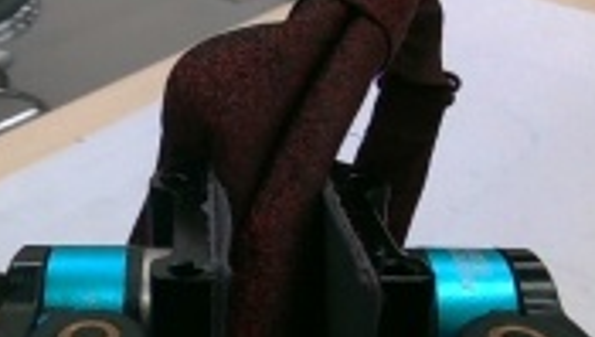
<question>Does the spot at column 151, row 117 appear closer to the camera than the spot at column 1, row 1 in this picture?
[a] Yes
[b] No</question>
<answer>a</answer>
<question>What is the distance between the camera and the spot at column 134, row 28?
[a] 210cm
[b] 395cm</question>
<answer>a</answer>
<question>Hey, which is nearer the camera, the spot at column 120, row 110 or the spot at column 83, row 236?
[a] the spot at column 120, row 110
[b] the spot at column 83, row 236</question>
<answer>b</answer>
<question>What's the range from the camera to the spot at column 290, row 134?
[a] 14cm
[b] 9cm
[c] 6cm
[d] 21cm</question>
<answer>b</answer>
